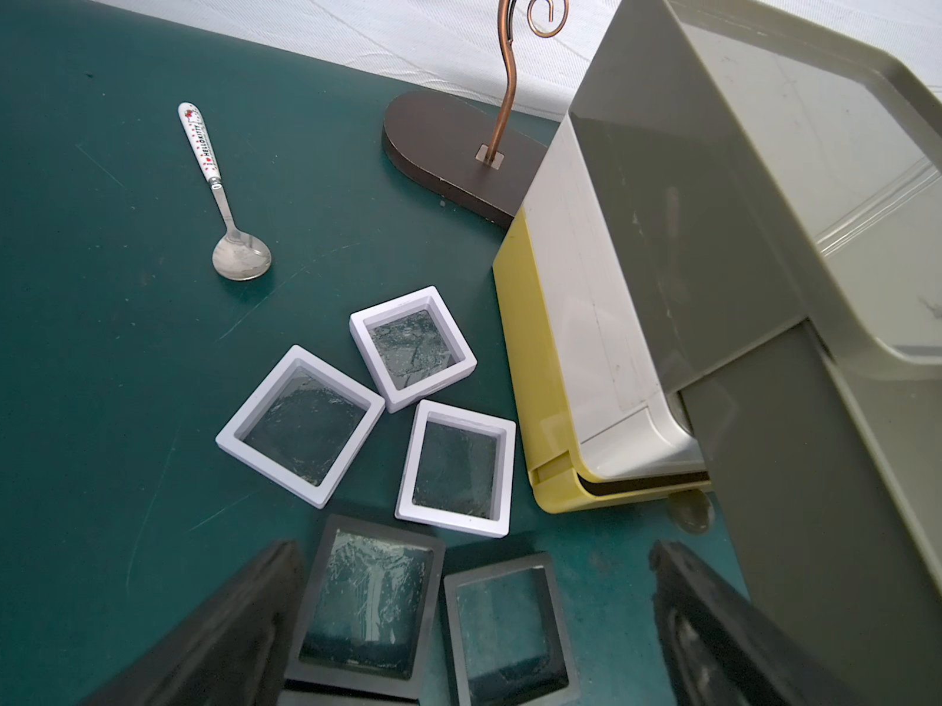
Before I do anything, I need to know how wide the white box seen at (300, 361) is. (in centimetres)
7.0
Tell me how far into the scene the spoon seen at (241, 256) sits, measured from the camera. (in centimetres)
27.3
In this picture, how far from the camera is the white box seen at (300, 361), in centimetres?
25.4
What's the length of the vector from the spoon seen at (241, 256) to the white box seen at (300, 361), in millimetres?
86
